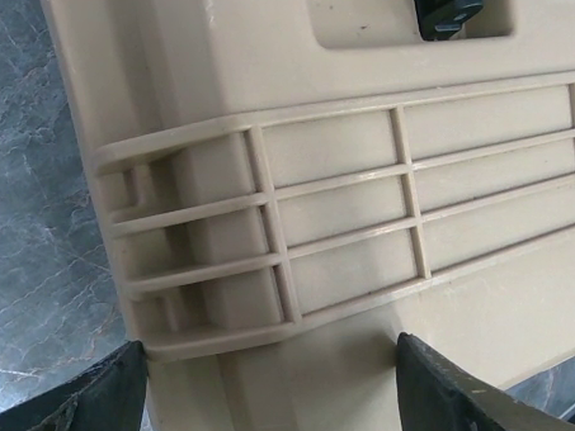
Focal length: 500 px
[request] State whether the black latch at [446, 3] appears left or right of the gripper.
[1] left
[2] right
[reply] [2] right
[request] Give the along-axis distance from the fingertip plane to the black latch at [446, 3].
[1] 0.206 metres
[2] 0.096 metres
[3] 0.021 metres
[4] 0.044 metres
[reply] [2] 0.096 metres
